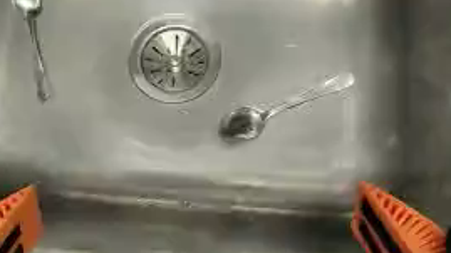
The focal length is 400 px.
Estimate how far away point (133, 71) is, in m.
0.482
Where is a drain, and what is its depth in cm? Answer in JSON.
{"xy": [171, 57], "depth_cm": 48.6}
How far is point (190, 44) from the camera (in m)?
0.488
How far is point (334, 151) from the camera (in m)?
0.443
